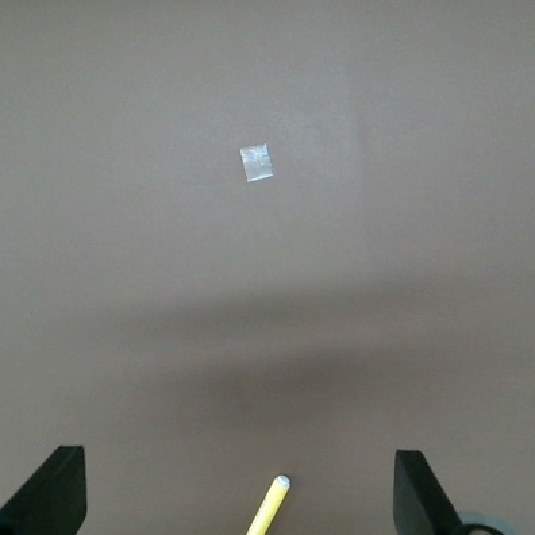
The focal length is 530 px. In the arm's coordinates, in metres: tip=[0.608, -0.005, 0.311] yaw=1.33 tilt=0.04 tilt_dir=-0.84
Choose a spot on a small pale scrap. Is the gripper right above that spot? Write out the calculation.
Small pale scrap: pixel (257, 158)
Going straight down, the gripper lands at: (272, 287)
Error right in the image ≈ -0.011 m
Error up in the image ≈ 0.117 m
Image right, in the arm's axes = (cos(yaw), sin(yaw)) = (cos(1.33), sin(1.33)) = (0.238, 0.971)
Image up, in the arm's axes = (-sin(yaw), cos(yaw)) = (-0.971, 0.238)
Move = error right · image right + error up · image up = -0.011 · (0.238, 0.971) + 0.117 · (-0.971, 0.238) = (-0.116, 0.017) m
Target = tip + move = (0.608, -0.005) + (-0.116, 0.017) = (0.492, 0.012) m
Length of the move = √((-0.116)² + 0.017²) = 0.117 m
Lined up (within 0.02 m)? 0.117 ≥ 0.02, so no
